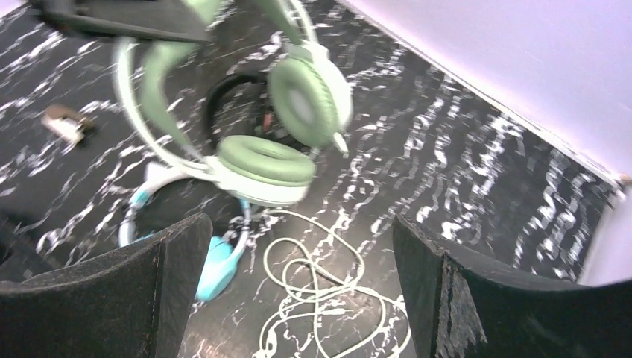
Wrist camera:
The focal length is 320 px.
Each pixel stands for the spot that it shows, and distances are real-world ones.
distance from the spot at (94, 42) to the spot at (94, 145)? -> 0.206 metres.
distance from the spot at (337, 48) to the spot at (569, 177)? -> 0.523 metres.
distance from the spot at (41, 80) to the spot at (496, 198)? -> 0.827 metres.
Could you check if the spot at (428, 21) is closer to the camera than 0.5 metres? -> No.
What is the depth value of the spot at (94, 42)? -> 0.581 metres.
